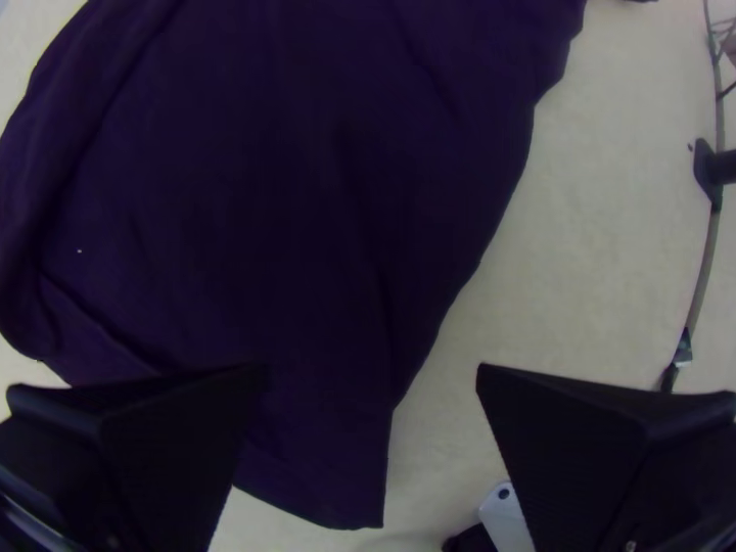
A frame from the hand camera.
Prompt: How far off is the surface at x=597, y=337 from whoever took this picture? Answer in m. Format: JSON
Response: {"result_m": 0.182}

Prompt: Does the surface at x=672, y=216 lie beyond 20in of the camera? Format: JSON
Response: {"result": false}

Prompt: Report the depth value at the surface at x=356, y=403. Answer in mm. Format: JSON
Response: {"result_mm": 171}

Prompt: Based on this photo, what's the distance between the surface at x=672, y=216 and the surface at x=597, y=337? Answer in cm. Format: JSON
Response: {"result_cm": 11.5}

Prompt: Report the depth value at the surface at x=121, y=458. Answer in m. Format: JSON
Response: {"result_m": 0.039}

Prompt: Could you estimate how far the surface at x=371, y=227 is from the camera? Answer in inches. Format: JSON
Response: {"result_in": 6.6}

